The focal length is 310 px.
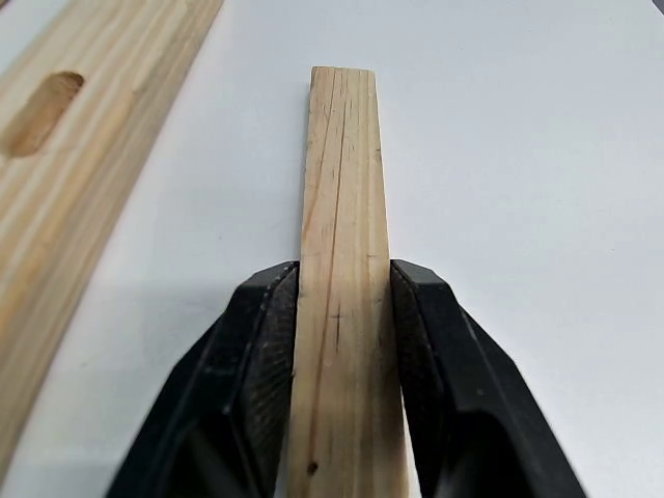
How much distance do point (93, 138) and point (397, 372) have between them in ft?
0.392

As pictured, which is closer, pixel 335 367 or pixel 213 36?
pixel 335 367

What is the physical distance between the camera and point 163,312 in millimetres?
99

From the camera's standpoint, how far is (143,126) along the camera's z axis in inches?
4.78

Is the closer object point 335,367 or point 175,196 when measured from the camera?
point 335,367

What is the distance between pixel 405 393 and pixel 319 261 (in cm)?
4.3

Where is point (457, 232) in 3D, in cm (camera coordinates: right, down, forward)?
(4.5, -1.0, 11.8)

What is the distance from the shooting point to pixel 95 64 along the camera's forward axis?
0.391 feet

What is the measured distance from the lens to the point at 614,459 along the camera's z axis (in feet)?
0.291

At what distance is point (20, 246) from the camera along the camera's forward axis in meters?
0.083

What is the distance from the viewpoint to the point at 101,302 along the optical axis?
9.7 cm

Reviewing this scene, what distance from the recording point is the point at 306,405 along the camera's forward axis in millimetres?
77

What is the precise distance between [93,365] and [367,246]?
87 millimetres

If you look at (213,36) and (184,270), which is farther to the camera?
(213,36)

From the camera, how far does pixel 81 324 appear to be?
9.4 cm

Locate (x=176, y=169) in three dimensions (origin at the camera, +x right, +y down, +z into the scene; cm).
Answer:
(-6.1, -3.5, 12.1)

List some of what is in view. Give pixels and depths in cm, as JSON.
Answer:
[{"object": "thin crossbar", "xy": [342, 186], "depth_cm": 11.1}]

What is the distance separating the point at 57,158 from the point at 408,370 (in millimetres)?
120
